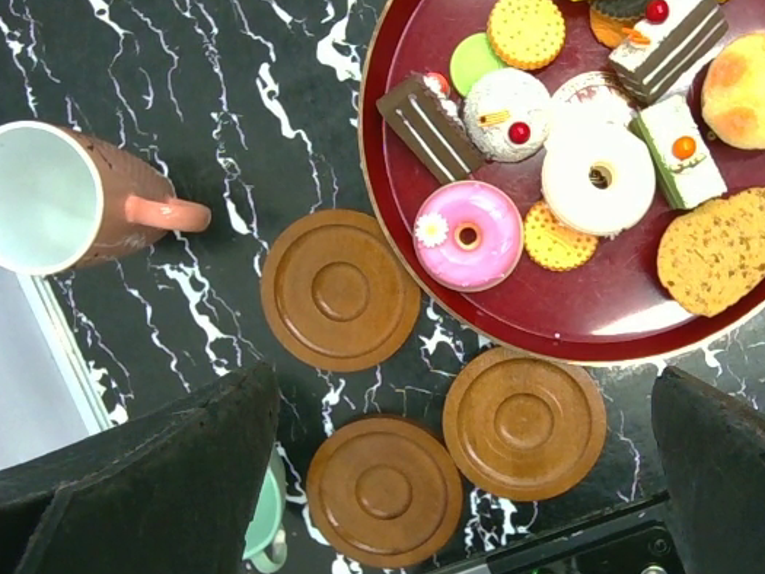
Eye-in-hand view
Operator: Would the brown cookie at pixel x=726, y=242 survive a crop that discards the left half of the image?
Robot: yes
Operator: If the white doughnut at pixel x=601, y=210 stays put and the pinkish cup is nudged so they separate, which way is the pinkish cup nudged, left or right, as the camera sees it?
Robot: left
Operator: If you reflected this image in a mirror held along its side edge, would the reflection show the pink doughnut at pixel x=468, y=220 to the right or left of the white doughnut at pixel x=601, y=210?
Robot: right
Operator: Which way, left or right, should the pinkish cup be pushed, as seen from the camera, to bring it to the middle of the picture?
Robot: right
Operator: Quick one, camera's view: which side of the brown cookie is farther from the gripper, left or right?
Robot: right
